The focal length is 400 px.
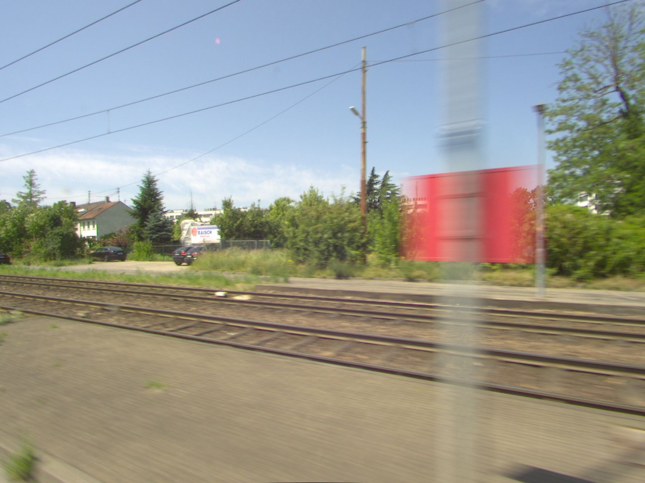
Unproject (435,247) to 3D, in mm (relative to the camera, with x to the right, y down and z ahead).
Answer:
(564, 29, 1999)

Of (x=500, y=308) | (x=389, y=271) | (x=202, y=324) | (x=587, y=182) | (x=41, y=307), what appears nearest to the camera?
(x=202, y=324)

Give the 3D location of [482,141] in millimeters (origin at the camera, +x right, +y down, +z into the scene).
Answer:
(735, -443, 1850)

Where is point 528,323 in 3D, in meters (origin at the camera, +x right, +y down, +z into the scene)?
(4.16, 1.59, 8.10)

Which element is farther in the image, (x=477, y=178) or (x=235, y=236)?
(x=235, y=236)

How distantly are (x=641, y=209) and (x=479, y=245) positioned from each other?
24.6 metres

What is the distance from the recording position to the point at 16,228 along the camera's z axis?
38565 millimetres

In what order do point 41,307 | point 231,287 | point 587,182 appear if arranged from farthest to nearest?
1. point 587,182
2. point 231,287
3. point 41,307

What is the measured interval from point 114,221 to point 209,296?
71448 millimetres

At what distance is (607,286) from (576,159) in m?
11.9

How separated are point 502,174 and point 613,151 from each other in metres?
26.1

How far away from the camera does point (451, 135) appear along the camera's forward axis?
1783mm

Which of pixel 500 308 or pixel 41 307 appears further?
pixel 41 307

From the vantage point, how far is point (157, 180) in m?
44.3

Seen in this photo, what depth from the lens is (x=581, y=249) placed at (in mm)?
14205

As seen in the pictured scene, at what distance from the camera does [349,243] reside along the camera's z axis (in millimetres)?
20646

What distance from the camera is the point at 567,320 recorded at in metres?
8.07

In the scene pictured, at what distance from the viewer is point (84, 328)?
6.48 meters

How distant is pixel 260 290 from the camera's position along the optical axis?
503 inches

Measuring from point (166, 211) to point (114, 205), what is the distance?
3747cm

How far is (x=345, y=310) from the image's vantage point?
29.1ft

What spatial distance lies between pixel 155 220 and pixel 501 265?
146 feet

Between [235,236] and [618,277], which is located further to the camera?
[235,236]
